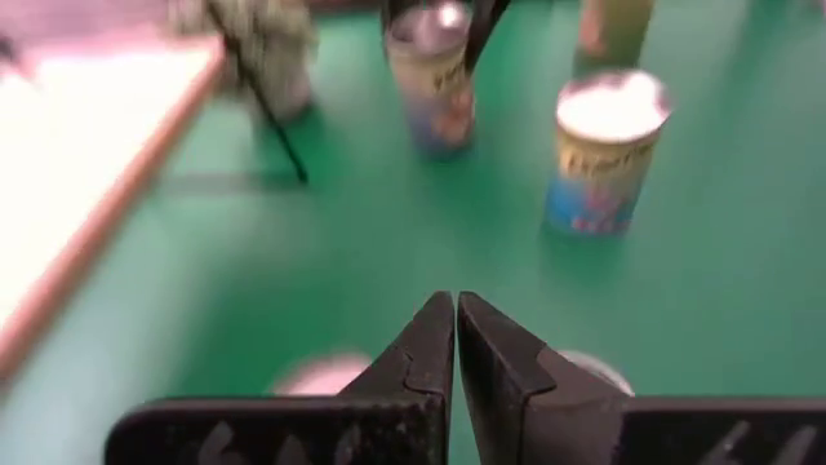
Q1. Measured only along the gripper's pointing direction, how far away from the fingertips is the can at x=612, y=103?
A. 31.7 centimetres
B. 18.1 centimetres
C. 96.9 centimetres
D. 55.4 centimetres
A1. B. 18.1 centimetres

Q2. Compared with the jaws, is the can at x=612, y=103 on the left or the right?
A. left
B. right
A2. B. right

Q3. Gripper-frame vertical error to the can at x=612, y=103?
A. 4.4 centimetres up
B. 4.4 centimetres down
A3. A. 4.4 centimetres up

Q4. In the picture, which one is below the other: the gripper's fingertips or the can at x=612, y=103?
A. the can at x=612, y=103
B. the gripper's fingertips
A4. B. the gripper's fingertips

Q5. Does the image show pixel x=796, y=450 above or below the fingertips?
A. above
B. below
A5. B. below

